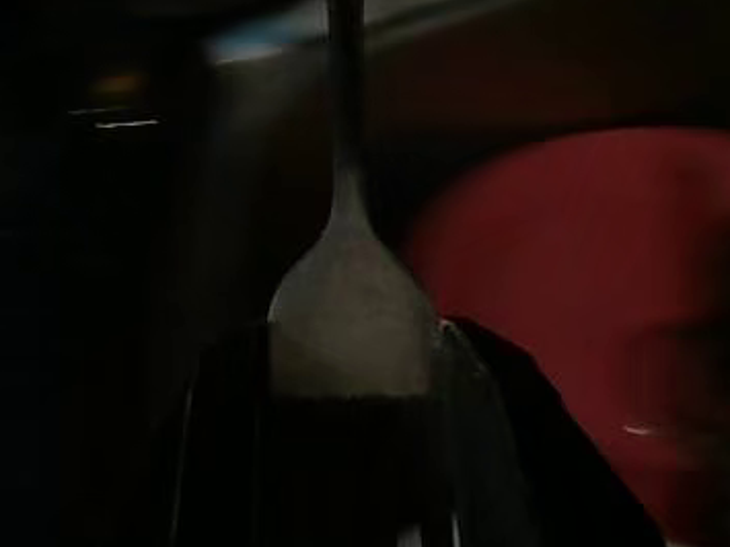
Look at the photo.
Q: How far does the spot at (295,395) lie from the point of view of this shot? Roughly is fine.
A: Around 11 cm
Q: Which is farther away in this picture, the spot at (389,389) or the spot at (249,40)?
A: The spot at (249,40)
Q: Any idea how far the spot at (488,515) is from the spot at (295,395)? Roughly is fine.
A: Around 3 cm
Q: Does the spot at (348,204) appear closer to the camera than the spot at (488,515) in this picture? Write 1 for yes and 0 for no.
A: 0
Q: What depth would a depth sensor at the camera report for the spot at (239,77)? Roughly is fine.
A: Around 32 cm
Q: Could you estimate how far the spot at (397,531) is from the camera? Roughly is fine.
A: Around 10 cm
